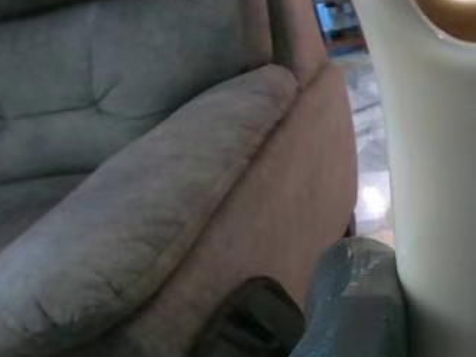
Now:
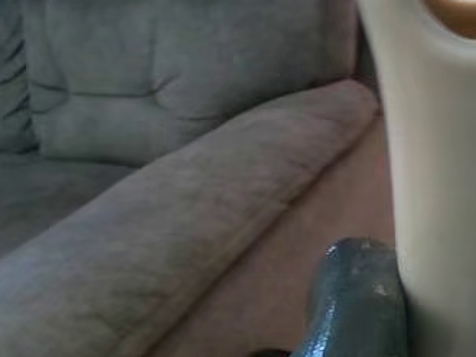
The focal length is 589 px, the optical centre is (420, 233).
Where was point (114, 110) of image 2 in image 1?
[60, 124]
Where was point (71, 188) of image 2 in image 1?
[36, 196]
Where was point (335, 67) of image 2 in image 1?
[259, 53]
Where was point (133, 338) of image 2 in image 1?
[165, 256]
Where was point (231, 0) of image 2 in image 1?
[160, 9]
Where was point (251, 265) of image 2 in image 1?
[230, 210]
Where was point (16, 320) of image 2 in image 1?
[74, 251]
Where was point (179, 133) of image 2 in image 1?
[129, 132]
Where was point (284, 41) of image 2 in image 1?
[213, 36]
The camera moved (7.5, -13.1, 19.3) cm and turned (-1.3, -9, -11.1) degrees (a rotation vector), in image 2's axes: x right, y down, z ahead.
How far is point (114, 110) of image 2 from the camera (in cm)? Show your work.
Same point in image 1: (60, 124)
Lens distortion: small
Without the rotation = (60, 124) rotated by (1.3, 9, 11.1) degrees = (201, 65)
Parallax in x = 201 − 114 = 87 px
Pixels from centre = 201 − 420 = -219 px
Depth = (focal length × move right − pixels from centre × move ahead) ÷ parallax = (589 × 7.5 − (-219) × 19.3) ÷ 87 = (4417.5 − (-4226.7)) ÷ 87 = 8644.2 ÷ 87 = 99.4 cm
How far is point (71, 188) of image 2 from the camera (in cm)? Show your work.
Same point in image 1: (36, 196)
Lens distortion: small
Without the rotation = (36, 196) rotated by (1.3, 9, 11.1) degrees = (169, 127)
Parallax in x = 169 − 71 = 98 px
Pixels from centre = 169 − 420 = -251 px
Depth = (focal length × move right − pixels from centre × move ahead) ÷ parallax = (589 × 7.5 − (-251) × 19.3) ÷ 98 = (4417.5 − (-4844.3)) ÷ 98 = 9261.8 ÷ 98 = 94.5 cm
